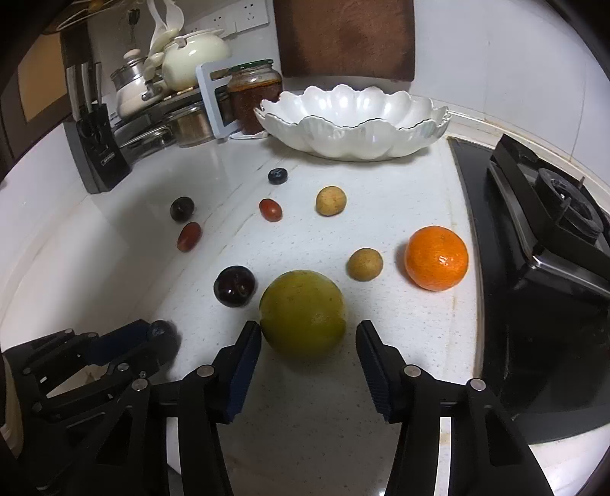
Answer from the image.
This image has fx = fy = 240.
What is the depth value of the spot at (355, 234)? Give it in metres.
Around 0.188 m.
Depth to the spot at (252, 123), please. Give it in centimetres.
Around 36.4 cm.
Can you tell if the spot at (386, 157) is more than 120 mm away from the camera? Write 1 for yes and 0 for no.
1
